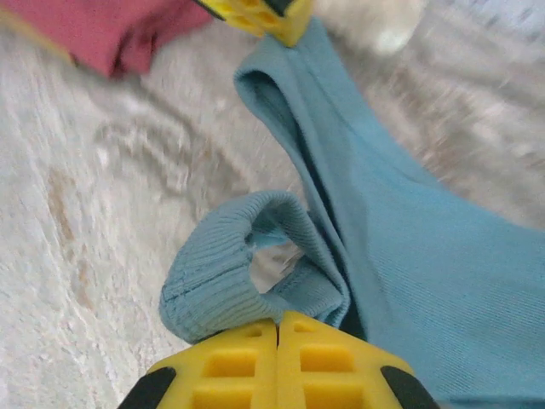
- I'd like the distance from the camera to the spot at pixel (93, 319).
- Approximately 8.4 inches
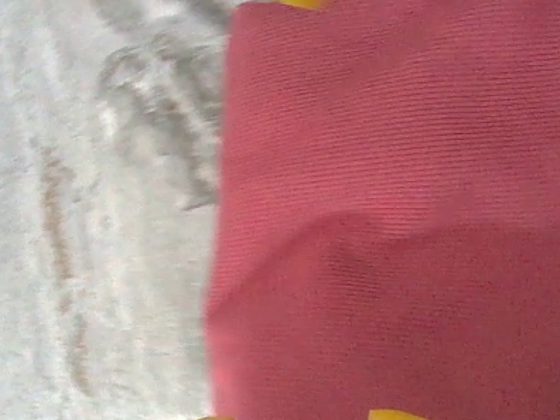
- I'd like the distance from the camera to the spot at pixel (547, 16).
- Approximately 6.2 inches
